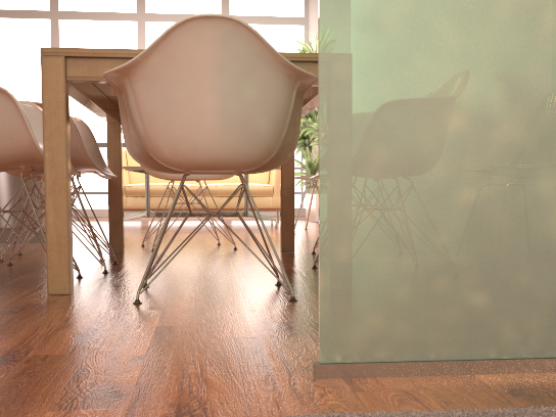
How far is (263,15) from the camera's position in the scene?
11341mm

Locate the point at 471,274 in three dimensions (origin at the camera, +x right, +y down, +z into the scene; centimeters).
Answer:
(36, 12, 168)

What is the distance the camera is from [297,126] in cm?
322

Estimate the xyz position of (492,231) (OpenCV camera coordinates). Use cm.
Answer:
(40, 4, 168)

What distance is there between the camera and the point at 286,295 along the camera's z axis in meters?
2.98

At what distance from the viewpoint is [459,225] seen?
1.67 meters

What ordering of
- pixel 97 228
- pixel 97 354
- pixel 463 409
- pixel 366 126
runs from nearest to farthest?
pixel 463 409, pixel 366 126, pixel 97 354, pixel 97 228

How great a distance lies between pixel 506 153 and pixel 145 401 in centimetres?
79

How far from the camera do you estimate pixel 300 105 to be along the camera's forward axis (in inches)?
126

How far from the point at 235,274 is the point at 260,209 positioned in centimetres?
578

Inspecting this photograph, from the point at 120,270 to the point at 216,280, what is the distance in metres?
0.65

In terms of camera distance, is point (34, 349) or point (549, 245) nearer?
point (549, 245)

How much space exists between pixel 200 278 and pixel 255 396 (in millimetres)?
2089

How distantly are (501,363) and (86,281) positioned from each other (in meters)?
2.15

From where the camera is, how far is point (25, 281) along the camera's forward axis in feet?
11.5

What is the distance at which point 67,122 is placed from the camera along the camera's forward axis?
3065 mm

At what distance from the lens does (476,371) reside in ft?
5.49

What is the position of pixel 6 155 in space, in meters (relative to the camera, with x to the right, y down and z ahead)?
(-0.93, -0.18, 3.18)

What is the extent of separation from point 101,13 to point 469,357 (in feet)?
33.3

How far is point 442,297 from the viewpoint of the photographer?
1673 millimetres

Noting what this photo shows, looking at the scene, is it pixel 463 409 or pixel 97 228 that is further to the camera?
pixel 97 228

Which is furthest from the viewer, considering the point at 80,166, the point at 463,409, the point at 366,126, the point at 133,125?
the point at 80,166

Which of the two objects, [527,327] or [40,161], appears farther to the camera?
[40,161]
